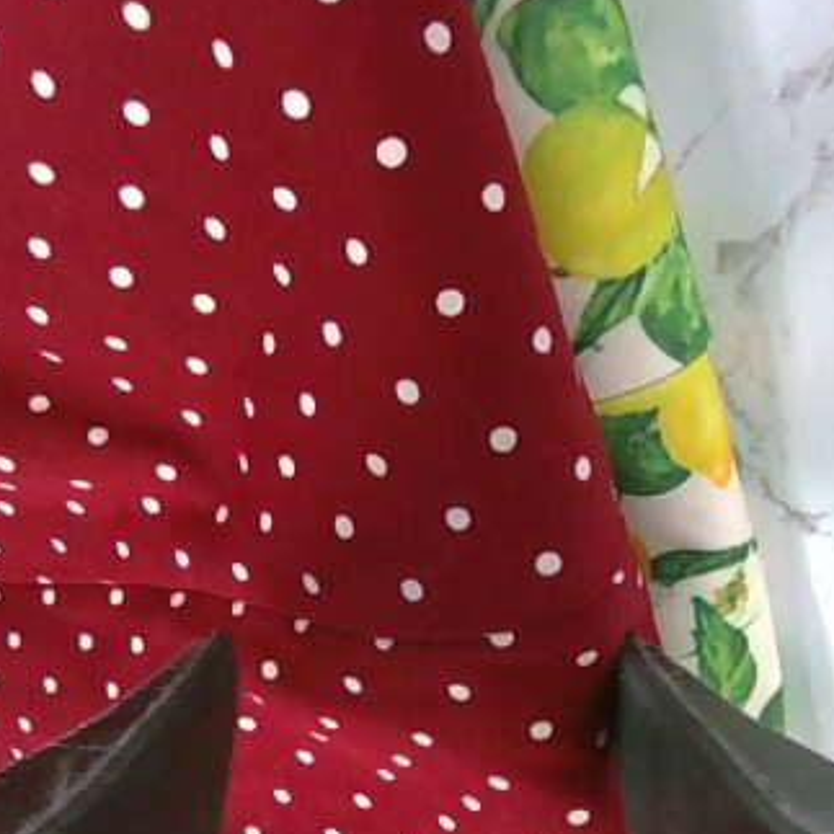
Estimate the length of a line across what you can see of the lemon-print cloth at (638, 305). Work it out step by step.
True size ≈ 1.9 cm
Edge pixels: (566, 327), (697, 289)
Size in the image = √((697 − 566)² + (327 − 289)²) = 136 px
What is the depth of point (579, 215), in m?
0.131
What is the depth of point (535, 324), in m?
0.129
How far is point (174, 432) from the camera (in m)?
0.166
